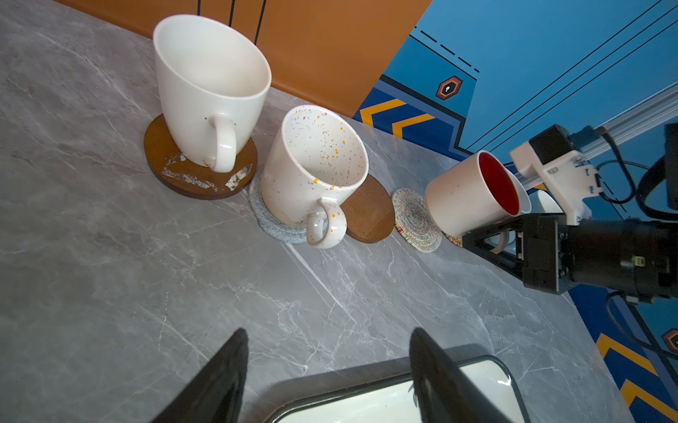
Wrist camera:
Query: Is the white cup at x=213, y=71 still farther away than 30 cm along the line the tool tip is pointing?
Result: No.
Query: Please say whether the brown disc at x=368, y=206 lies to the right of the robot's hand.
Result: Yes.
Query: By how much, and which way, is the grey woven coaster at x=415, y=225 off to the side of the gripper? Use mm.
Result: Right: 140 mm.
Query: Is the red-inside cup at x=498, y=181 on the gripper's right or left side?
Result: Right.
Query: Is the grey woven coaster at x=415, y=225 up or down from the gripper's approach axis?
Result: Down.
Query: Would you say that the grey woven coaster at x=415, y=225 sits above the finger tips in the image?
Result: Yes.
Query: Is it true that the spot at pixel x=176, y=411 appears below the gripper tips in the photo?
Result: Yes.
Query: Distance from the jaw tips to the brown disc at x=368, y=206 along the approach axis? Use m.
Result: Approx. 0.244 m.
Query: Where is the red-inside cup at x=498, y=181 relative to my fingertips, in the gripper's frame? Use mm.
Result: Right: 229 mm / down: 26 mm / forward: 236 mm.
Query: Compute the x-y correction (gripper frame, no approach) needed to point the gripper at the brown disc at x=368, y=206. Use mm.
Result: Right: 58 mm / down: 64 mm.
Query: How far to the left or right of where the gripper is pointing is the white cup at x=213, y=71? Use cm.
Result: Left: 10.6 cm.
